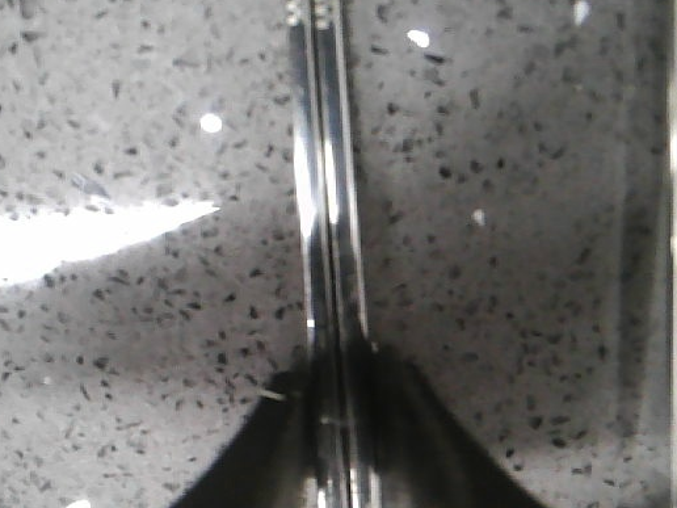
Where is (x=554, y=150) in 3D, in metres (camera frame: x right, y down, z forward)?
(0.037, -0.018, 0.112)

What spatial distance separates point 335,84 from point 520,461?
0.08m

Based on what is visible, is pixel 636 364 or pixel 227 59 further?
pixel 636 364

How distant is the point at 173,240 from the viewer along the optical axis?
11.4 centimetres

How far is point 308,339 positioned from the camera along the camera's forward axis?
121 millimetres

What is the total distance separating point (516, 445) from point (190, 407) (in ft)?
0.21

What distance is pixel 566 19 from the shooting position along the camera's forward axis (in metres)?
0.11

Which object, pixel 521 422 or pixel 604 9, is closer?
pixel 604 9

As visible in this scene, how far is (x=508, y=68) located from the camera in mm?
108

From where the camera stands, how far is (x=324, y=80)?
0.11 metres

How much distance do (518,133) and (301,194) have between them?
0.04m

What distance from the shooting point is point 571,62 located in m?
0.11

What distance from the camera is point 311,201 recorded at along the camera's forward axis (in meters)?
0.11

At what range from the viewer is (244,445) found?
87 millimetres

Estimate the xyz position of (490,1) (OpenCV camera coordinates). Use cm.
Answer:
(2.5, -4.1, 10.5)

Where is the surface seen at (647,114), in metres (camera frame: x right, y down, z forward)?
(0.053, -0.024, 0.111)

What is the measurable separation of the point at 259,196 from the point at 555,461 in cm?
8.0

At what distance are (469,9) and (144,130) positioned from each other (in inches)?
2.24

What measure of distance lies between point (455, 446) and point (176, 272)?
0.06 m

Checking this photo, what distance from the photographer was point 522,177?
114 millimetres

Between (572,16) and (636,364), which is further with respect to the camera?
(636,364)
